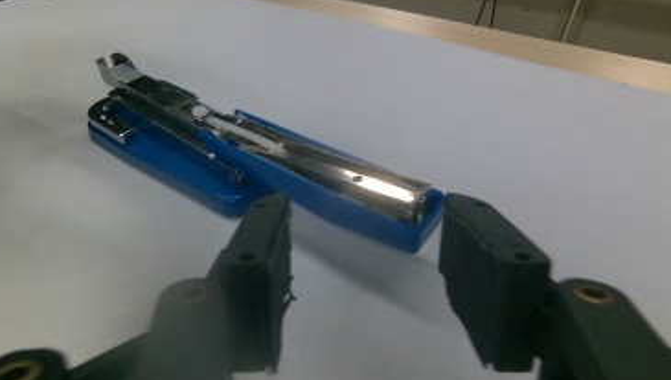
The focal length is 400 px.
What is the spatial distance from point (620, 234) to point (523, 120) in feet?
0.298

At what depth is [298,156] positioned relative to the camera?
16.7 centimetres

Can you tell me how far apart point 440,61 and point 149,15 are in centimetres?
28.6

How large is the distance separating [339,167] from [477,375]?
87mm

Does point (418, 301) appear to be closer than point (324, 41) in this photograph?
Yes

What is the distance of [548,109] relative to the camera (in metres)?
0.248

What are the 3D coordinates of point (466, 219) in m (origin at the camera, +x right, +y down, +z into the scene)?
(0.028, 0.006, 0.086)

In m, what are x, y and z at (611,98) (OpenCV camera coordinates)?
(0.176, -0.059, 0.257)

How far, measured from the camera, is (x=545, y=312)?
6.9cm

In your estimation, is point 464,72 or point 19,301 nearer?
point 19,301

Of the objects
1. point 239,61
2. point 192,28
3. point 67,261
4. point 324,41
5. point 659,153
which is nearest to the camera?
point 67,261

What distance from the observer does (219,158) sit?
18.8 centimetres

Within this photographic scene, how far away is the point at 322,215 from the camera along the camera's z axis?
0.159 m

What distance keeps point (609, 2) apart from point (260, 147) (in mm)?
1360

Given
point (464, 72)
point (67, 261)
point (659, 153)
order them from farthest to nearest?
point (464, 72) > point (659, 153) > point (67, 261)

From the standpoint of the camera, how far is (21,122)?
0.839 ft

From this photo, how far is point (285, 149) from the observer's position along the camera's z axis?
17.2cm

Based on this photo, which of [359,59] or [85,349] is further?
[359,59]

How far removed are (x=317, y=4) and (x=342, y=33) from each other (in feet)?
0.485

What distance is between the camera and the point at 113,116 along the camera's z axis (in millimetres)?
227

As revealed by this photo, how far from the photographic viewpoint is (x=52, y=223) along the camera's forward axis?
0.188 meters

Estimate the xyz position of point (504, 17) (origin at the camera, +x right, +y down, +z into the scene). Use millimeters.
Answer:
(535, -547, 1278)

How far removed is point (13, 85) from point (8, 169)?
11.4 centimetres
